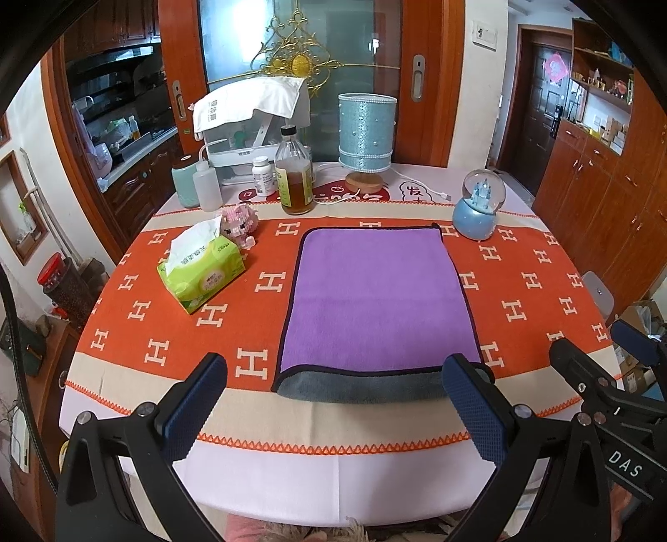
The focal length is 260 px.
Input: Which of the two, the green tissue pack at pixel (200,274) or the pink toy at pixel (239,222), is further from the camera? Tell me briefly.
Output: Probably the pink toy.
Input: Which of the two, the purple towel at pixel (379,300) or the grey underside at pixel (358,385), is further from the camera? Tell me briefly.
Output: Probably the purple towel.
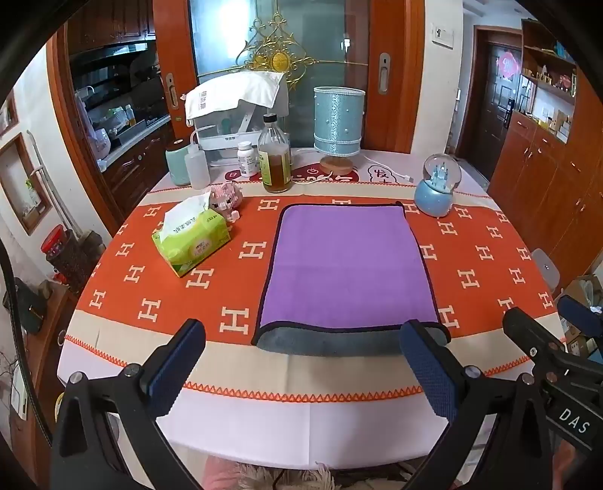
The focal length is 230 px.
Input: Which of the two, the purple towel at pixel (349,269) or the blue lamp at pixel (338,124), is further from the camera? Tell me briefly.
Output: Probably the blue lamp.
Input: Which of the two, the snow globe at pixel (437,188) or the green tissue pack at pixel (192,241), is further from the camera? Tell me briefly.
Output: Probably the snow globe.
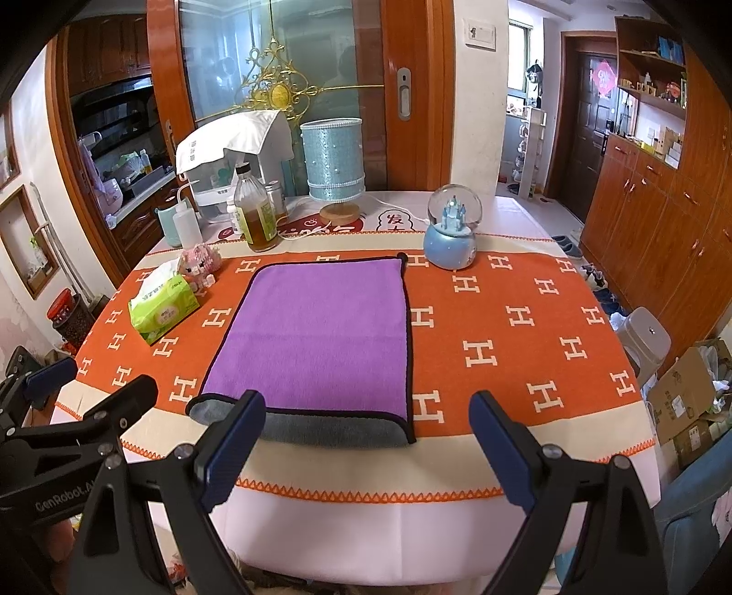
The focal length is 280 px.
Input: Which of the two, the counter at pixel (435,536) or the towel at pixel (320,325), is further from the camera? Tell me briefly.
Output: Probably the towel.
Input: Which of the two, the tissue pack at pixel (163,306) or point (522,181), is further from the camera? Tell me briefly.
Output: Probably point (522,181).
